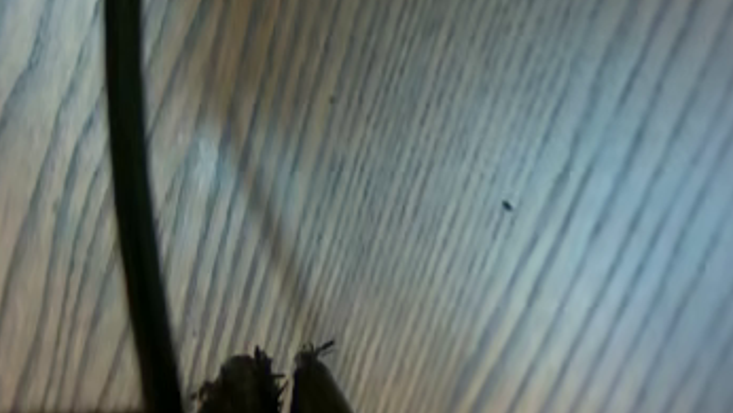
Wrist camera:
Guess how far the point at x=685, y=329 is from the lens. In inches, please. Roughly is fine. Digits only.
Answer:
9
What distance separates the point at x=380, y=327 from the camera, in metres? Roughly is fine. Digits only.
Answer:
0.20
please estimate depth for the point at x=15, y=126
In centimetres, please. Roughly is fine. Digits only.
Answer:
16
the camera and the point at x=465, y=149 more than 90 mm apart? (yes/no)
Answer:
yes
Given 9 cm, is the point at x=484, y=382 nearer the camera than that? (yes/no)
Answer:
no
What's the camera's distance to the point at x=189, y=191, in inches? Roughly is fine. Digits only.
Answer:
7
